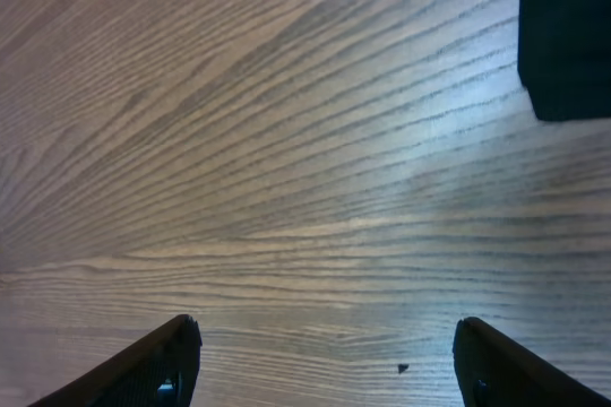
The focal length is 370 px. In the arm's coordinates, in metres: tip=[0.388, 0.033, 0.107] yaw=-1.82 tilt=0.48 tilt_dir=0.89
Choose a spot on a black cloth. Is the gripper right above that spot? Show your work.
Black cloth: at (601, 57)
Going straight down, the gripper lands at: (419, 222)
Offset right in the image ≈ 0.069 m
Offset up in the image ≈ 0.079 m
Image right, in the arm's axes = (cos(yaw), sin(yaw)) = (cos(-1.82), sin(-1.82)) = (-0.247, -0.969)
Image up, in the arm's axes = (-sin(yaw), cos(yaw)) = (0.969, -0.247)
Move = offset right × image right + offset up × image up = 0.069 × (-0.247, -0.969) + 0.079 × (0.969, -0.247) = (0.060, -0.086) m
Target = tip + move = (0.388, 0.033) + (0.060, -0.086) = (0.448, -0.053) m
Length of the move = √(0.060² + (-0.086)²) = 0.105 m
Lined up (within 0.02 m)? 0.105 ≥ 0.02, so no
